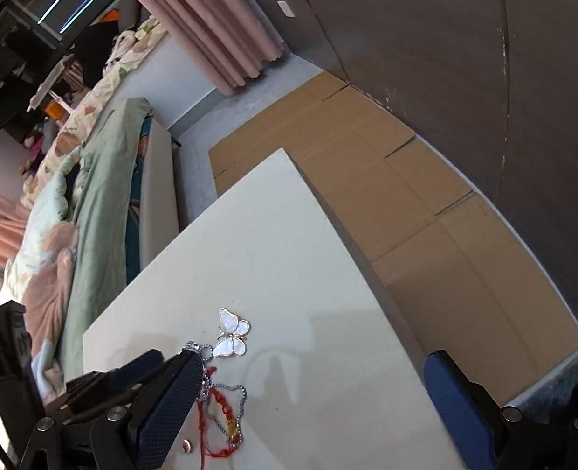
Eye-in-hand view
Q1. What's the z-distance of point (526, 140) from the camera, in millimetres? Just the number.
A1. 336

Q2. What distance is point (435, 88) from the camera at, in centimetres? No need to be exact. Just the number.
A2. 52

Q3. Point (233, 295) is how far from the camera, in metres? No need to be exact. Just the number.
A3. 0.24

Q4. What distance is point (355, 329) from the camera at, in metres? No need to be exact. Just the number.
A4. 0.17

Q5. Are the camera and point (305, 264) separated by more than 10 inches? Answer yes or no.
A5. no

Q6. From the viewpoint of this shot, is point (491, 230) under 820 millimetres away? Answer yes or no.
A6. yes

